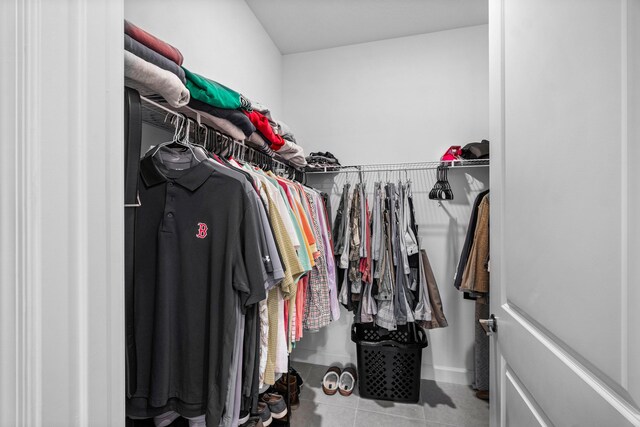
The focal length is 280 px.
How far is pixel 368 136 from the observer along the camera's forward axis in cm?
240

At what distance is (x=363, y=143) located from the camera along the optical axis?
2.41 m

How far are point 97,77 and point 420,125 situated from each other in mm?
2256

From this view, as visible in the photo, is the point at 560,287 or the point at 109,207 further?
the point at 560,287

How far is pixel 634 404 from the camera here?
0.44 metres

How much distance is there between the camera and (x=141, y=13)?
117cm

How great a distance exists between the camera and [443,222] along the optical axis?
223 centimetres

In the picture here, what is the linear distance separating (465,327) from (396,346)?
66 centimetres

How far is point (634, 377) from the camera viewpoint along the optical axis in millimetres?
442

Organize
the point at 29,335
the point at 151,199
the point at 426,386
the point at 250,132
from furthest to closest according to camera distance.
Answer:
the point at 426,386 > the point at 250,132 > the point at 151,199 > the point at 29,335

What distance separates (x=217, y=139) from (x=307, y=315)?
3.44 feet

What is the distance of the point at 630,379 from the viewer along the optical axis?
0.45m

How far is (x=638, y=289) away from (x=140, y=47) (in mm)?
1196

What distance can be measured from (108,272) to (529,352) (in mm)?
990

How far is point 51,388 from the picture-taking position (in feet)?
1.14

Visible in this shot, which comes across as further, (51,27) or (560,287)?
(560,287)

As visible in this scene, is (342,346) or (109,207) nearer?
(109,207)

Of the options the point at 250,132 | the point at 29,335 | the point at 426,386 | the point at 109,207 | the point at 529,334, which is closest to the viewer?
the point at 29,335

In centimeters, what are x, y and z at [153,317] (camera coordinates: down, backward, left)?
(35, -95, 56)

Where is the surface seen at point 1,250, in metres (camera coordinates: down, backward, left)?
(0.04, -0.33, 0.37)

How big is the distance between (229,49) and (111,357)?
1.85 metres

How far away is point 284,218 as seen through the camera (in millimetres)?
1251

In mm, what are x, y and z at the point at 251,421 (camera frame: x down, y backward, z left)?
(1021, -1386, 336)
